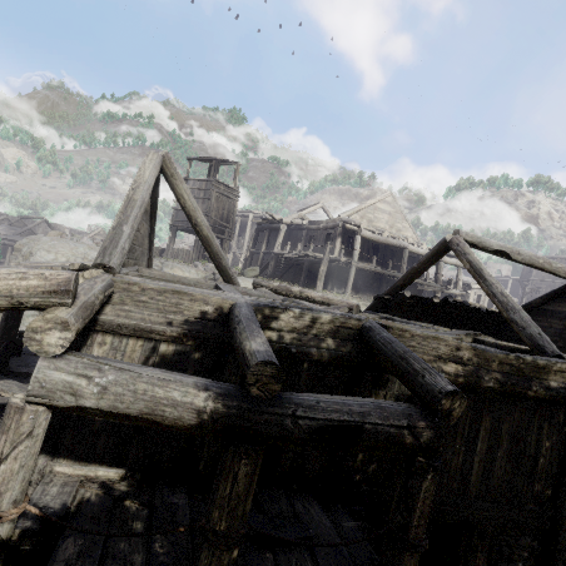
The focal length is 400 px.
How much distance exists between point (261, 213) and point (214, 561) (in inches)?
1985

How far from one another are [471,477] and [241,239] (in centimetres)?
4998

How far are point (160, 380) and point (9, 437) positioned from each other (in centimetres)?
148

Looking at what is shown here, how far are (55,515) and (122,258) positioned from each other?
3881 millimetres

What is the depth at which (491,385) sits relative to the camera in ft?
24.9

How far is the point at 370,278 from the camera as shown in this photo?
31.1 meters

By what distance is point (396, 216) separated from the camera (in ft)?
107

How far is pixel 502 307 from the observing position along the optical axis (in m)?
10.1

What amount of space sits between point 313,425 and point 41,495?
385 centimetres

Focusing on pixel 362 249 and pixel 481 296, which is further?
pixel 481 296

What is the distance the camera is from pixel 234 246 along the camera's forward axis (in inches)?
2100

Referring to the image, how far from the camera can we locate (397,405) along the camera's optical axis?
4.82 metres

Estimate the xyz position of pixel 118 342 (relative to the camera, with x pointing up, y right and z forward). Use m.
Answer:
(-0.92, -2.53, 5.99)

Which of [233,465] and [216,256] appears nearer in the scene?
[233,465]

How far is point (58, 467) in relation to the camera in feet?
18.5

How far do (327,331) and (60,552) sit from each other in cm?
467

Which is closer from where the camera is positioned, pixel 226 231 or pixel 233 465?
pixel 233 465

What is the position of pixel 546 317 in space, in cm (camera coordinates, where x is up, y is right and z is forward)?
(-124, 923, 1449)

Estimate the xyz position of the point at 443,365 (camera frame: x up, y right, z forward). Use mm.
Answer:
(-1500, 2905, 7343)

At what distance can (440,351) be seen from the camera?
741 cm

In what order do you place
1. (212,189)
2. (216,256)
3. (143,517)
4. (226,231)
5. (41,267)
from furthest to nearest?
1. (226,231)
2. (212,189)
3. (216,256)
4. (41,267)
5. (143,517)

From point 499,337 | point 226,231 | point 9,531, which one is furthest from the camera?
point 226,231

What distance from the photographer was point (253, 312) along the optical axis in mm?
6063
